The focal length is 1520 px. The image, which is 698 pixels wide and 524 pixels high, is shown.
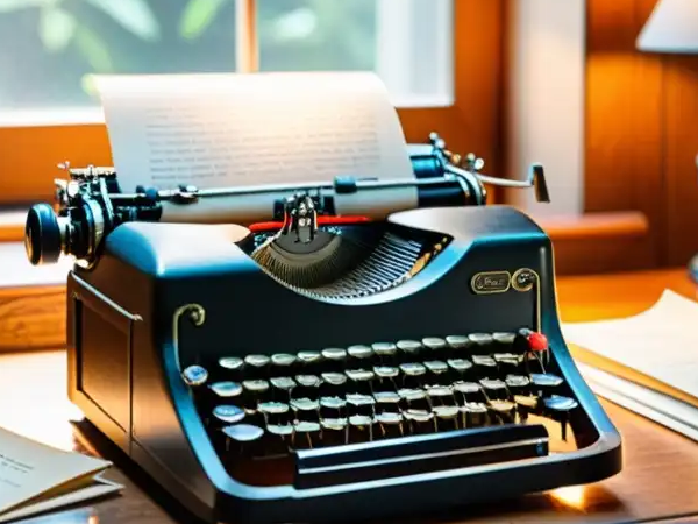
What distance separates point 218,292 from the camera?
125cm

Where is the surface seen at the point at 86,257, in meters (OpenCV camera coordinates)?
(-0.24, 0.00, 1.38)

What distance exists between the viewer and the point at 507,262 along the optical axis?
1369mm

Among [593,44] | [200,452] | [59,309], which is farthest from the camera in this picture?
[593,44]

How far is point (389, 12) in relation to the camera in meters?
2.21

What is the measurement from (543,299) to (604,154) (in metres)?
0.72

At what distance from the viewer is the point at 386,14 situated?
221 centimetres

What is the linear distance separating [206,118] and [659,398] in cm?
51

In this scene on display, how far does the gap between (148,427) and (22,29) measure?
0.97 m

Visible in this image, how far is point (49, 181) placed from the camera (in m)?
2.07

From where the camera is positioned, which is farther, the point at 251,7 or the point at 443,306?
the point at 251,7

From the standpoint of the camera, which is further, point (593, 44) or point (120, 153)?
point (593, 44)

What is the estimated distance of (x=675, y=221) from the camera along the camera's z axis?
6.90 feet

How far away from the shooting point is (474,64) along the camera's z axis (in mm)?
2218

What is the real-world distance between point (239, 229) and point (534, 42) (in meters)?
0.89

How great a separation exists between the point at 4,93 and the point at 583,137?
31.1 inches

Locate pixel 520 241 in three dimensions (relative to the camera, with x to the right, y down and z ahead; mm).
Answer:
(156, -18, 1375)

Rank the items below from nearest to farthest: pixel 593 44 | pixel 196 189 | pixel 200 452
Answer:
pixel 200 452 → pixel 196 189 → pixel 593 44

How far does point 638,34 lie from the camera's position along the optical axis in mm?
2038

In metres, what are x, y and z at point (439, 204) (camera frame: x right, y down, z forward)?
(0.09, -0.06, 1.51)

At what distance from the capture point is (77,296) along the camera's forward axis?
144 centimetres

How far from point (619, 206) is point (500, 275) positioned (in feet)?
2.46
